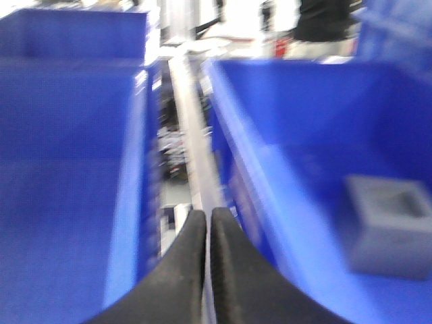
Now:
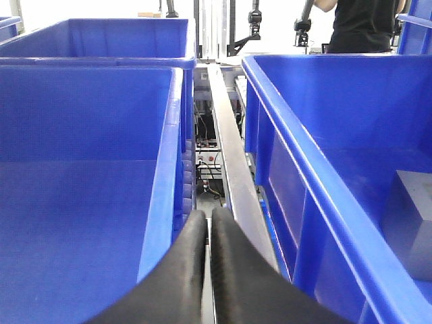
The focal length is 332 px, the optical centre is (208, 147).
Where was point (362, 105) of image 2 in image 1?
[318, 106]
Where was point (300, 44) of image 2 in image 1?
[265, 29]
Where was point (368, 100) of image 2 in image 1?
[324, 101]
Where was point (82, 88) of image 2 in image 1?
[43, 89]
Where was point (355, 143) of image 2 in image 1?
[311, 141]
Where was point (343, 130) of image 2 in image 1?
[301, 129]
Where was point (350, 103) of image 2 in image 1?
[308, 104]
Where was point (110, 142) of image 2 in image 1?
[74, 142]
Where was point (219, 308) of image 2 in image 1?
on the gripper
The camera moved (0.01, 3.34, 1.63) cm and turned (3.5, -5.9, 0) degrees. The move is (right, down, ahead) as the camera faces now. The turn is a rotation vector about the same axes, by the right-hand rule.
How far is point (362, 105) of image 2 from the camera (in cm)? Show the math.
Same point in image 1: (318, 106)
Lens distortion: small
Without the rotation = (318, 106) rotated by (-3.5, 5.9, 0) degrees = (357, 125)
Shift in y = 125 - 105 = 20 px
Pixels from centre = 125 - 147 = -22 px
Depth = (focal length × move down - pixels from centre × move ahead) / shift = (332 × 3.34 - (-22) × 1.63) / 20 = (1108.88 - (-35.86)) / 20 = 1144.74 / 20 = 57.2 cm
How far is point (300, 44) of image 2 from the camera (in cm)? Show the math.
Same point in image 1: (265, 29)
Lens distortion: small
Without the rotation = (265, 29) rotated by (-3.5, 5.9, 0) degrees = (299, 49)
Shift in y = 49 - 44 = 5 px, too small to triangulate
Depth ≈ 203.2 cm
